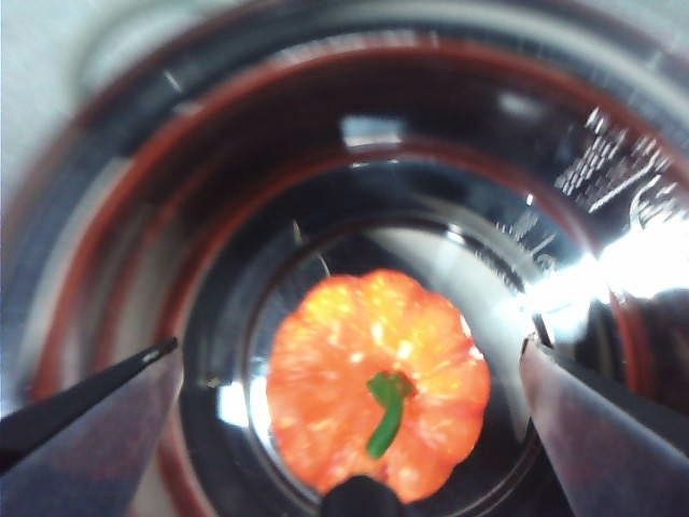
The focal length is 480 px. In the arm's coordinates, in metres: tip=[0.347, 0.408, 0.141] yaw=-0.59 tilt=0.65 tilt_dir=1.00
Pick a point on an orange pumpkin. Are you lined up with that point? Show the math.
Orange pumpkin: pixel (335, 367)
Where the gripper would land, going straight down: (352, 354)
Offset right in the picture: about -0.004 m
Offset up in the picture: about -0.004 m
Picture right, in the arm's axes = (cos(yaw), sin(yaw)) = (cos(-0.59), sin(-0.59)) = (0.831, -0.556)
Picture up, in the arm's axes = (-sin(yaw), cos(yaw)) = (0.556, 0.831)
Move = offset right * picture right + offset up * picture up = -0.004 * (0.831, -0.556) + (-0.004) * (0.556, 0.831) = (-0.006, -0.001) m
Target = tip + move = (0.347, 0.408) + (-0.006, -0.001) = (0.341, 0.407) m
Length of the move = sqrt((-0.006)^2 + (-0.001)^2) = 0.006 m
Lined up (within 0.02 m)? 0.006 < 0.02, so yes
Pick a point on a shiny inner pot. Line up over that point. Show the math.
Shiny inner pot: pixel (355, 162)
Where the gripper would land, going straight down: (352, 354)
Offset right in the picture: about 0.000 m
Offset up in the picture: about 0.086 m
Picture right, in the arm's axes = (cos(yaw), sin(yaw)) = (cos(-0.59), sin(-0.59)) = (0.831, -0.556)
Picture up, in the arm's axes = (-sin(yaw), cos(yaw)) = (0.556, 0.831)
Move = offset right * picture right + offset up * picture up = 0.000 * (0.831, -0.556) + 0.086 * (0.556, 0.831) = (0.048, 0.071) m
Target = tip + move = (0.347, 0.408) + (0.048, 0.071) = (0.395, 0.479) m
Length of the move = sqrt(0.048^2 + 0.071^2) = 0.086 m
Lined up to begin with (within 0.02 m)? 0.086 >= 0.02, so no
